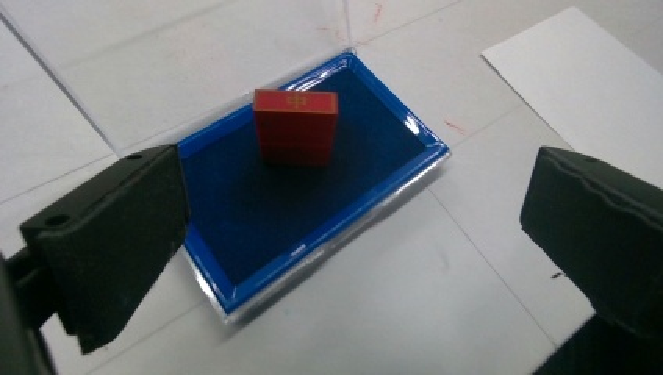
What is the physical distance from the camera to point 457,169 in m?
0.19

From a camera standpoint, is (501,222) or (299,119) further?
(501,222)

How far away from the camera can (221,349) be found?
0.474ft

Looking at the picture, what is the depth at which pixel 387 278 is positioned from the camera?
6.43 inches

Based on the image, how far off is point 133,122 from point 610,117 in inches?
11.44

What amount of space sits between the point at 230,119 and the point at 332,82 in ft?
0.20

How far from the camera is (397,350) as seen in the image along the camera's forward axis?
0.494ft

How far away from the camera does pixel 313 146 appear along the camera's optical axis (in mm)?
150

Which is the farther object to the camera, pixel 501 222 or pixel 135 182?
pixel 501 222

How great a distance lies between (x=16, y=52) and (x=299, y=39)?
166 millimetres

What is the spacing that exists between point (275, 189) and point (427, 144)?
8.2 centimetres

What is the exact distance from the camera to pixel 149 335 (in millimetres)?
145

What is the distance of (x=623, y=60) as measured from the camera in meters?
0.24

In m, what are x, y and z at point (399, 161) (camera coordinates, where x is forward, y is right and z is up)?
(0.173, 0.034, 0.013)

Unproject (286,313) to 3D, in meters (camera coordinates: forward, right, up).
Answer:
(0.153, -0.020, -0.057)

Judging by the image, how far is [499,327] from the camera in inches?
6.23

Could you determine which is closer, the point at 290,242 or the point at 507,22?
the point at 290,242
